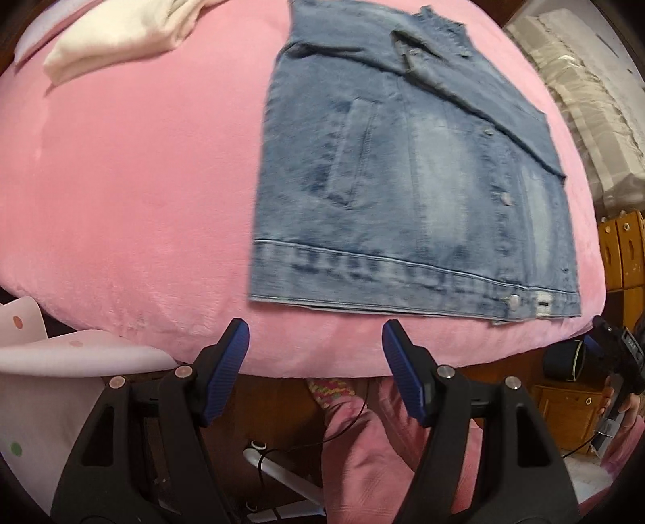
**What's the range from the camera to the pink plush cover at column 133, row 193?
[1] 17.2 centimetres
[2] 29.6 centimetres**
1

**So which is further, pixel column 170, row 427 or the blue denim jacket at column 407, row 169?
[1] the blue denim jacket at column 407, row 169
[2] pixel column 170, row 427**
1

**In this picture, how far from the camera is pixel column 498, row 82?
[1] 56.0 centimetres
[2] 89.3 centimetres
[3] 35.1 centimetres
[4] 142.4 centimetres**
3

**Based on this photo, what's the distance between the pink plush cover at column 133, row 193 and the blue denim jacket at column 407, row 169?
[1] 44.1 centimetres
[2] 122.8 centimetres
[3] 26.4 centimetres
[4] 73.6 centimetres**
3

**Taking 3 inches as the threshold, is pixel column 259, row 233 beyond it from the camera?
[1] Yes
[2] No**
1

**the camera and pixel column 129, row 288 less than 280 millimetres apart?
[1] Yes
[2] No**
1

